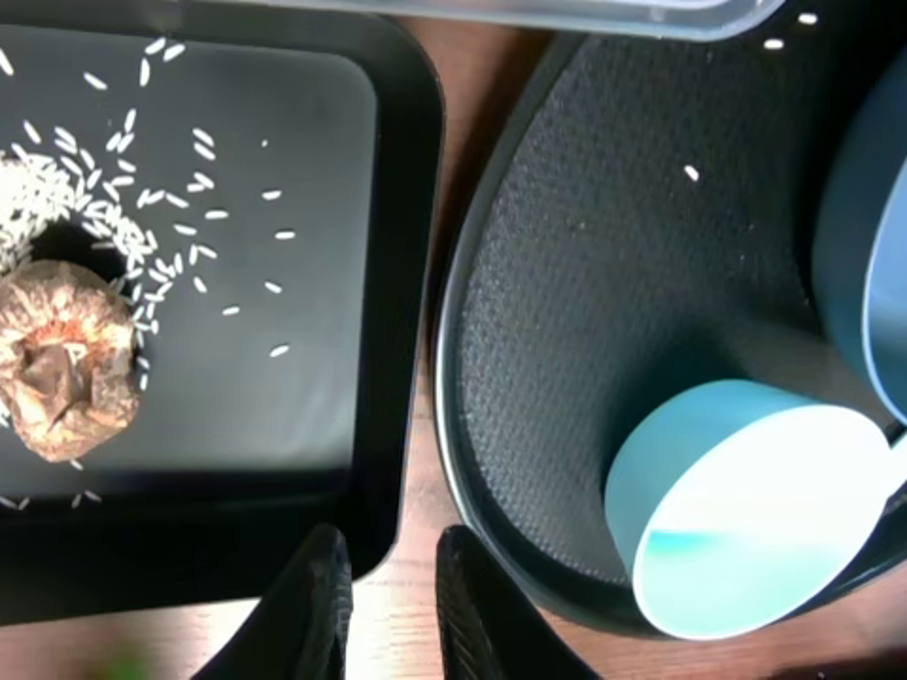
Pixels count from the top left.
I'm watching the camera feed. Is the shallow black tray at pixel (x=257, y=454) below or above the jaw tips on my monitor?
Above.
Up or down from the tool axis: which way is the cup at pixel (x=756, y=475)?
Down.
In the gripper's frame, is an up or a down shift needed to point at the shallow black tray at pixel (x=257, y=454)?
Down.
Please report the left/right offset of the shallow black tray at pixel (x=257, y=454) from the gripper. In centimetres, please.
Left: 5 cm.
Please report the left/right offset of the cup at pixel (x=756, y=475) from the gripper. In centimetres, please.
Right: 17 cm.
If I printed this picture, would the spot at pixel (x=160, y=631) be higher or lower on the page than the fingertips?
Lower.
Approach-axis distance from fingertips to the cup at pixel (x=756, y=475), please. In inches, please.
6 in.
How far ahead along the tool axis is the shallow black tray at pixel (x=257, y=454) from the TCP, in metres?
0.12 m.
